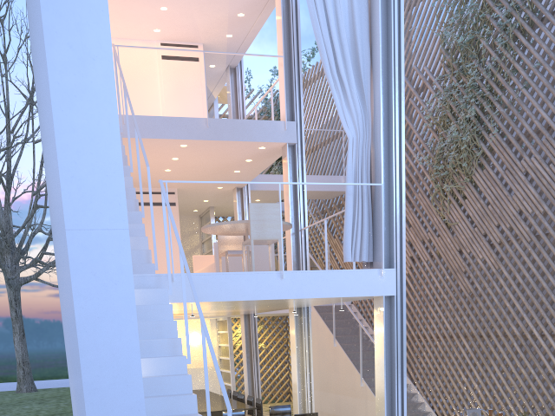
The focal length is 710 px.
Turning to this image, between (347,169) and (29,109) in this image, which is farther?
(29,109)

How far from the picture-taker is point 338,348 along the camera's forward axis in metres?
7.81

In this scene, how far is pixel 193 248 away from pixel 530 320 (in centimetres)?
523

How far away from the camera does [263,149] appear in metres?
6.81

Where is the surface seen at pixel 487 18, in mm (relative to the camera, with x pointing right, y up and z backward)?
(1723, 1431, -6854)

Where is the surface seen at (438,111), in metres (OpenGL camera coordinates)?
(1.50, 0.83, -7.50)

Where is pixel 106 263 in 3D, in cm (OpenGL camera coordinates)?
(-54, -17, -236)

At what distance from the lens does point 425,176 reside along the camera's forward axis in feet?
25.0

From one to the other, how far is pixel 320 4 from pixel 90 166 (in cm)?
282

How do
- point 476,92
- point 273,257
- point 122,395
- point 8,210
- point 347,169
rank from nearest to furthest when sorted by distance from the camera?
point 122,395
point 347,169
point 273,257
point 476,92
point 8,210

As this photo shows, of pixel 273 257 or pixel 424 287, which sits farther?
pixel 424 287

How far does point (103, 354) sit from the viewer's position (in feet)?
7.58

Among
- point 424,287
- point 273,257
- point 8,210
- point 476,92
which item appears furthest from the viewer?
point 8,210

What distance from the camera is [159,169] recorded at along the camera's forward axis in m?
7.38

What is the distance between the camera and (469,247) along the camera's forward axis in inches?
266

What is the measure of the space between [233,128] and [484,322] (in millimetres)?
2682

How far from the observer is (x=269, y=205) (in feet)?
15.4

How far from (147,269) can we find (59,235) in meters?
1.00

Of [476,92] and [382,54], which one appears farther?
[476,92]

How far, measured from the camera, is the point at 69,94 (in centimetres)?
242

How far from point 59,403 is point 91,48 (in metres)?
10.5

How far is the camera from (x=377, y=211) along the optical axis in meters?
4.80

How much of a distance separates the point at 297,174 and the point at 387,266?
2.01 metres
